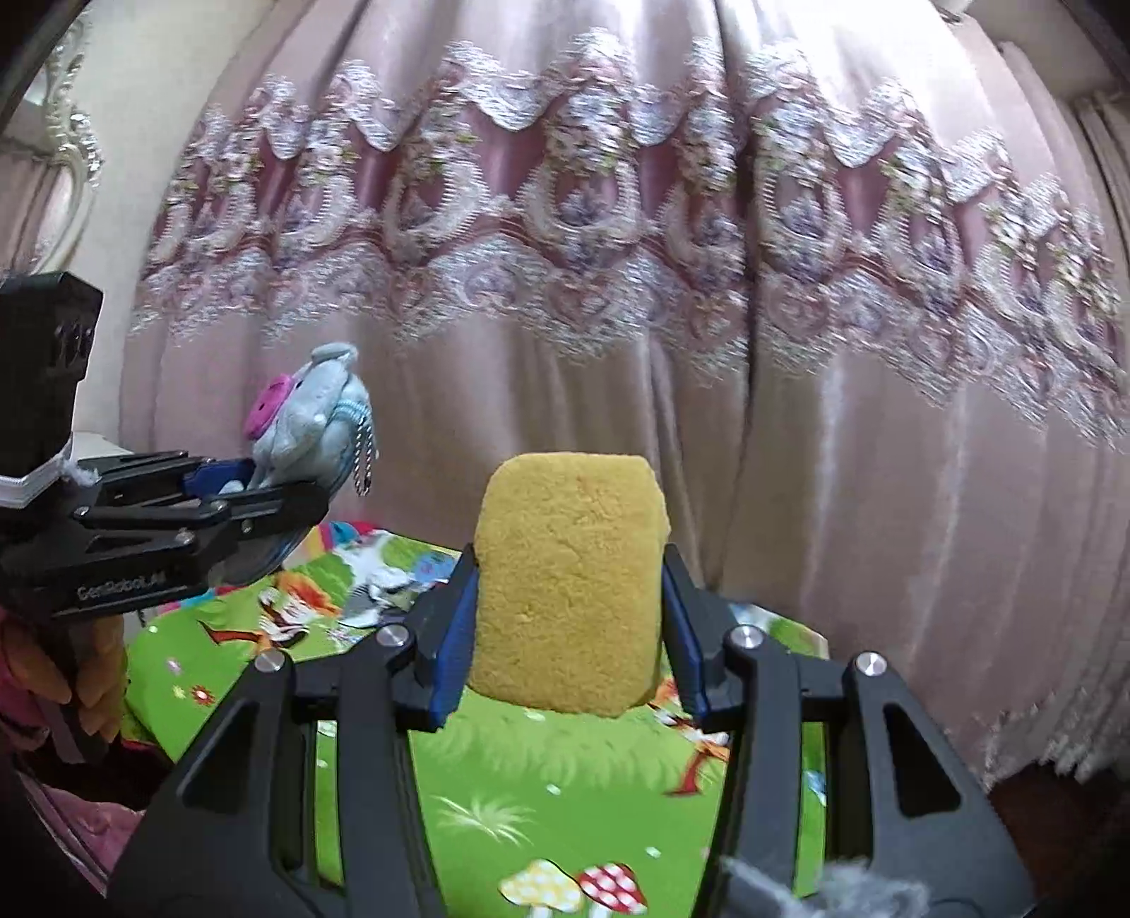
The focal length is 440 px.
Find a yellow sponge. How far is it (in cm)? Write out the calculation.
Location: (568, 579)
Edges: (479, 577), (661, 589)
Size in the image = sqrt((661 - 479)^2 + (589 - 577)^2) = 182 px
True size ≈ 4.3 cm
Distance = focal length * true size / size in the image = 440 * 4.3 / 182 = 10.4 cm
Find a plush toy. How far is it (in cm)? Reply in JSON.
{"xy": [304, 424], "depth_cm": 13.7}
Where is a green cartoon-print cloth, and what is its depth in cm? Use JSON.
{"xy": [565, 791], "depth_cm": 32.4}
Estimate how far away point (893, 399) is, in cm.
54.7
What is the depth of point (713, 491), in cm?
69.6
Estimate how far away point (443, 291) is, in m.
0.672
